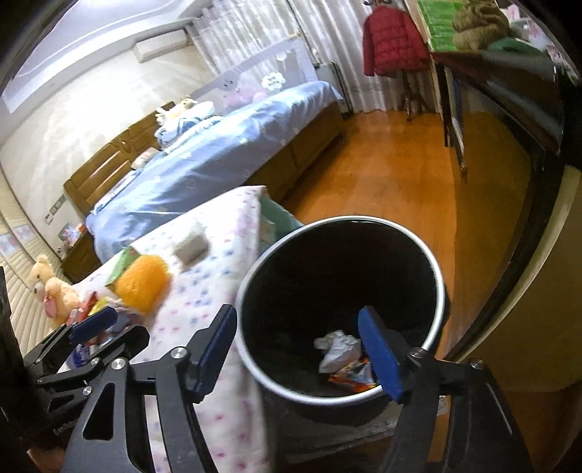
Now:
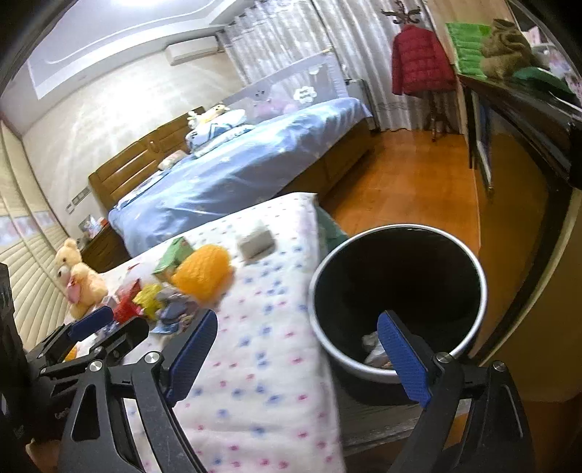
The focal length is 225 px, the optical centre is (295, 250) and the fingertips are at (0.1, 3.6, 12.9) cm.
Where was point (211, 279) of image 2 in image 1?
[148, 290]
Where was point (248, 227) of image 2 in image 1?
[184, 232]
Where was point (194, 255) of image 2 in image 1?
[131, 268]
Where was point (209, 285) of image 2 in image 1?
[145, 297]
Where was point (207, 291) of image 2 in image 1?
[144, 303]
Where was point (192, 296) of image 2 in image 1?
[133, 309]
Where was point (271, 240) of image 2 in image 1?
[205, 245]
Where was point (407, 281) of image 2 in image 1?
[359, 278]
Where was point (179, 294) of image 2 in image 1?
[121, 308]
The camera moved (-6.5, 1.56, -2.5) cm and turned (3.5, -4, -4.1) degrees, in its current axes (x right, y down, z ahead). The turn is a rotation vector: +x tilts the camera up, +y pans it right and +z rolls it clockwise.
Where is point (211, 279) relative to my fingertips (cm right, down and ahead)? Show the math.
Same point in image 1: (148, 290)
Lens distortion: too large to triangulate
Depth ≈ 26.2 cm
Right of the camera ≈ -10.3 cm
Down from the camera ≈ 3.6 cm
From the fingertips = (right, down, depth) − fingertips = (-10.3, 3.6, 26.2) − (0.1, 3.6, 12.9) = (-10.4, 0.0, 13.3) cm
Between the fingers? no
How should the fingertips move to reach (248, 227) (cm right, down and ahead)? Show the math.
Same point in image 1: (184, 232)
Lens distortion: too large to triangulate
Depth ≈ 31.9 cm
Right of the camera = (x − centre x) × depth ÷ focal length = (248 − 295) × 31.9 ÷ 225 = -6.7 cm
Down from the camera = (y − centre y) × depth ÷ focal length = (227 − 250) × 31.9 ÷ 225 = -3.3 cm
From the fingertips = (right, down, depth) − fingertips = (-6.7, -3.3, 31.9) − (0.1, 3.6, 12.9) = (-6.8, -6.9, 19.0) cm
Between the fingers? no
